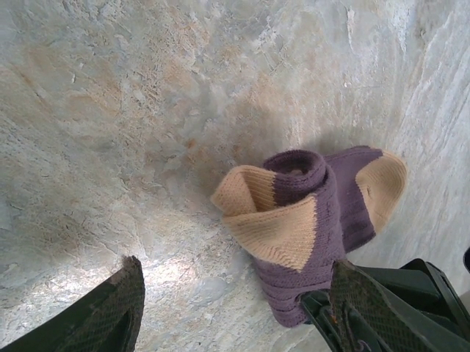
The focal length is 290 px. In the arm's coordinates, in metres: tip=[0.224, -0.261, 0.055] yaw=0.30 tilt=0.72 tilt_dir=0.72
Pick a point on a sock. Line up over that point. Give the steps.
Sock: at (286, 224)
Spot straight below the gripper: (171, 232)
Offset right in the picture ≈ 0.032 m
Offset up in the picture ≈ 0.008 m
Picture right, in the arm's axes = (cos(yaw), sin(yaw)) = (cos(0.30), sin(0.30)) = (0.955, 0.296)
Picture up, in the arm's axes = (-sin(yaw), cos(yaw)) = (-0.296, 0.955)
Move = offset right × picture right + offset up × picture up = 0.032 × (0.955, 0.296) + 0.008 × (-0.296, 0.955) = (0.028, 0.017) m
Goal = tip + move = (0.224, -0.261) + (0.028, 0.017) = (0.252, -0.244) m
Distance to move = √(0.028² + 0.017²) = 0.033 m
Lined up to begin with (within 0.02 m)? 0.033 ≥ 0.02, so no
